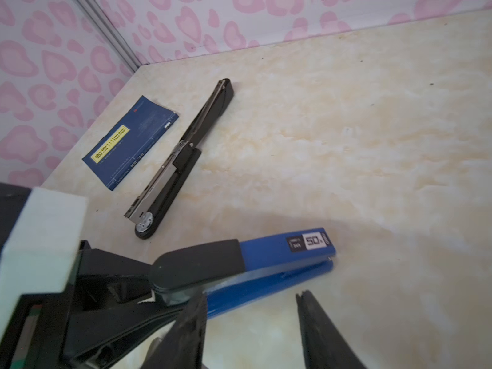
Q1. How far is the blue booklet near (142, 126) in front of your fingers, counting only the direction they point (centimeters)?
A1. Roughly 38.3 centimeters ahead of the tips.

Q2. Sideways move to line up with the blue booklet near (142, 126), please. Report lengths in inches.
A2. For the blue booklet near (142, 126): 8.8 inches left.

